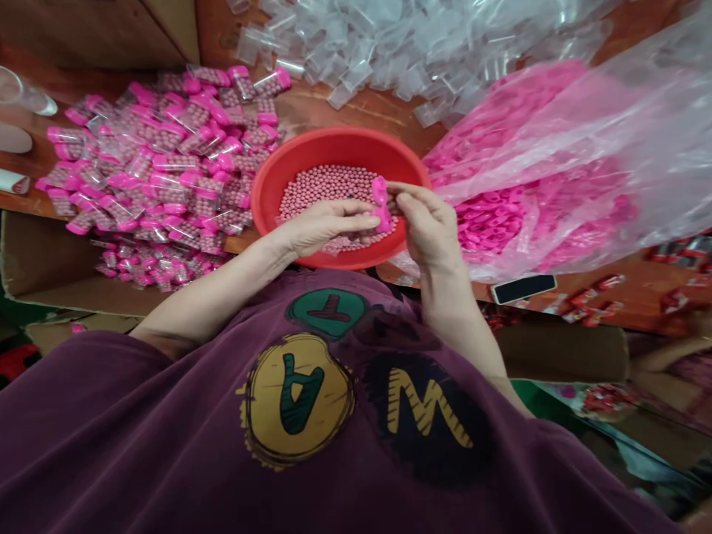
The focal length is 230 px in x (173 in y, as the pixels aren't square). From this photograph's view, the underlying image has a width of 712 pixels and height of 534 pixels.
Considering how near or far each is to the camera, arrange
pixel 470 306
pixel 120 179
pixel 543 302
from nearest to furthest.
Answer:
pixel 470 306, pixel 120 179, pixel 543 302

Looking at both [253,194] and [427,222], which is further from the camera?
[253,194]

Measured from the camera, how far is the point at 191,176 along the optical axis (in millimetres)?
348

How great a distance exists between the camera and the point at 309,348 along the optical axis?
172 millimetres

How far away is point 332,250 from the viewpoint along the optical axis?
20.79 inches

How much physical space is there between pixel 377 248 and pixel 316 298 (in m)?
0.308

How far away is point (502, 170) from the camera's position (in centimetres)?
44.2

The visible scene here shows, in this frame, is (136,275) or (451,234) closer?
(451,234)

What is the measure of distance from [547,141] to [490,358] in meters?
0.441

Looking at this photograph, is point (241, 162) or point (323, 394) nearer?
point (323, 394)

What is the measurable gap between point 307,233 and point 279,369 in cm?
17.1

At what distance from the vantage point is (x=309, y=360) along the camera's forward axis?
0.170m

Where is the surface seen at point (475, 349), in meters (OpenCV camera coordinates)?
(0.133, 0.127, 0.305)

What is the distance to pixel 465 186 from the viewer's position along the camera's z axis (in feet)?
1.530

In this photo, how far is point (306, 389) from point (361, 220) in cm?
21.4

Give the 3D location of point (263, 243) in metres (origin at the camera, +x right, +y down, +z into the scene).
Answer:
(-0.106, -0.035, 0.251)

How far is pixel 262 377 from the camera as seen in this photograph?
135 millimetres

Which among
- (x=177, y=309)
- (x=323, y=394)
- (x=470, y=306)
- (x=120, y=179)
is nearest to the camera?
(x=323, y=394)

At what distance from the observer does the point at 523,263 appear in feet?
1.883

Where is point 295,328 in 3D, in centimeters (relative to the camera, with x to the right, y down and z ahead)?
(-4.9, 6.5, 18.2)

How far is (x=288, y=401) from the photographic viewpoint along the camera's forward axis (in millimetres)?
144

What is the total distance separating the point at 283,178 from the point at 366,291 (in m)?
0.356

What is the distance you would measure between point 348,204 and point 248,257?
0.144m
